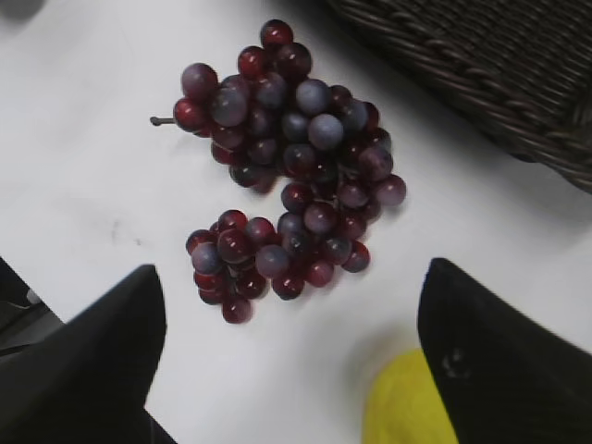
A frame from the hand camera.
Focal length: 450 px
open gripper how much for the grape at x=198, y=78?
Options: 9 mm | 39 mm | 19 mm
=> 19 mm
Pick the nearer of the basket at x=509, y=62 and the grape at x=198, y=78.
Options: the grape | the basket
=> the grape
